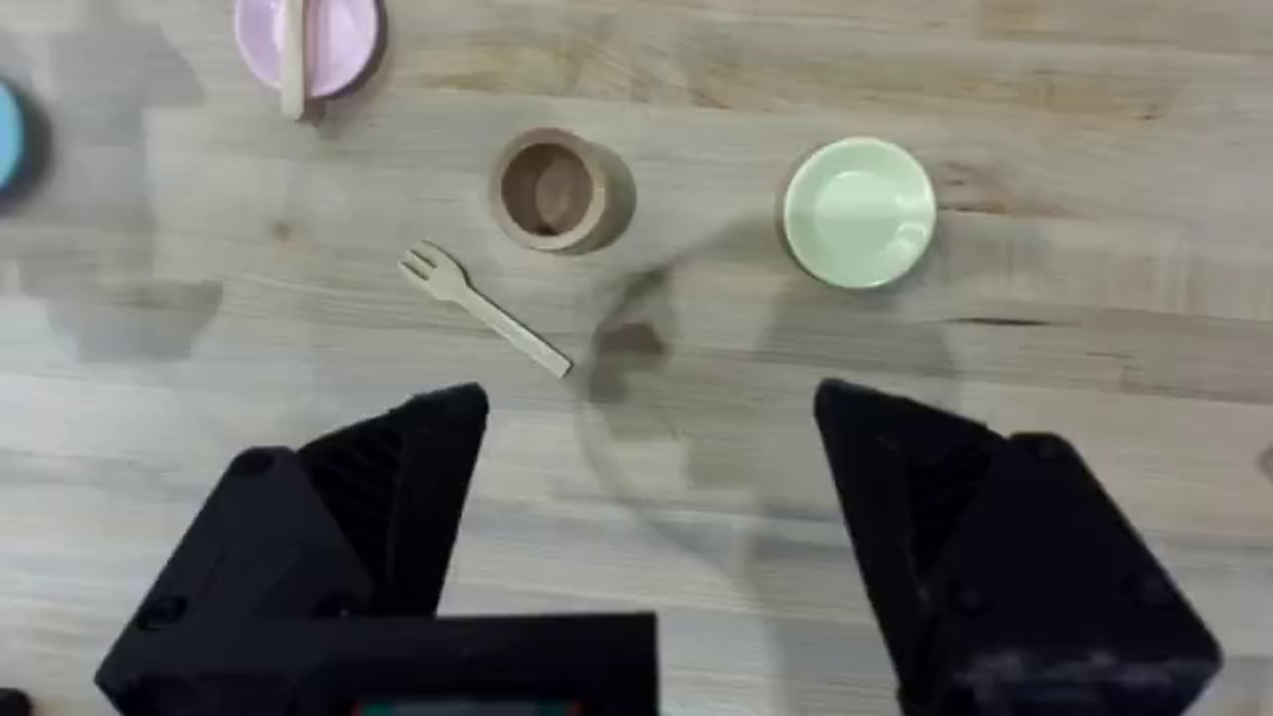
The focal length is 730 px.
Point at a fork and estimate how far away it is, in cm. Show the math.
Position in the image: (484, 313)
Edge pixels: (406, 250), (571, 368)
Span in pixels = sqrt((571 - 406)^2 + (368 - 250)^2) = 203 px
Real span: about 11.6 cm
Depth = focal length * real span / span in pixels = 730 * 11.6 / 203 = 41.7 cm
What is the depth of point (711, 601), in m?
0.422
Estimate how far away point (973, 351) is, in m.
0.402
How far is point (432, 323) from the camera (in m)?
0.417
